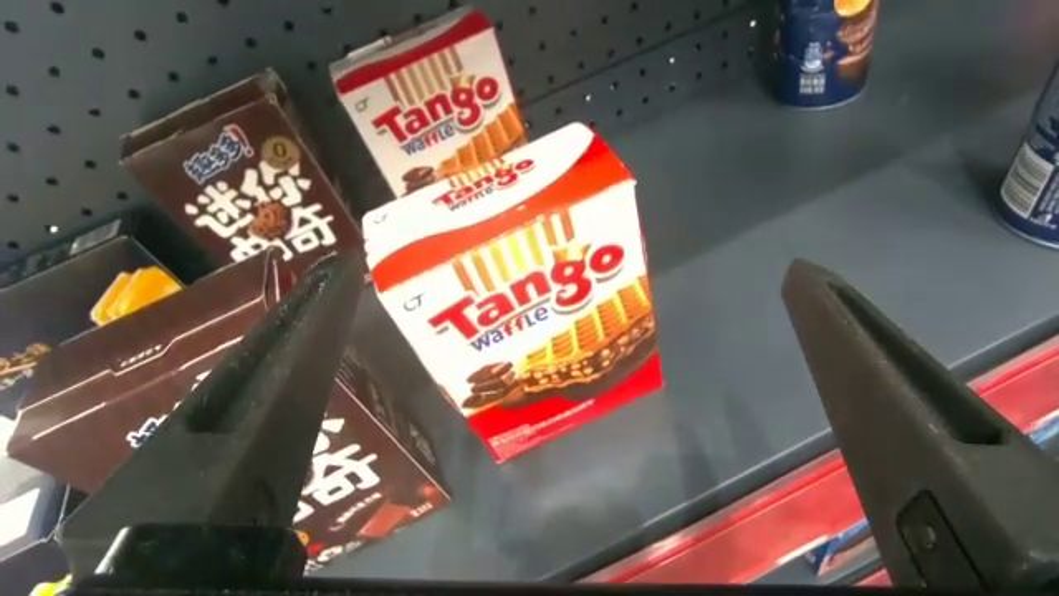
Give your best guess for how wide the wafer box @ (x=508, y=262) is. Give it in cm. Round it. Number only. 10
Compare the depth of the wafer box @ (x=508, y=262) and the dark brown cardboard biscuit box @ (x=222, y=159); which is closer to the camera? wafer box
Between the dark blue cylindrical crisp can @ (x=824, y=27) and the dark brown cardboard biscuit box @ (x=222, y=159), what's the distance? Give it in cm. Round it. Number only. 38
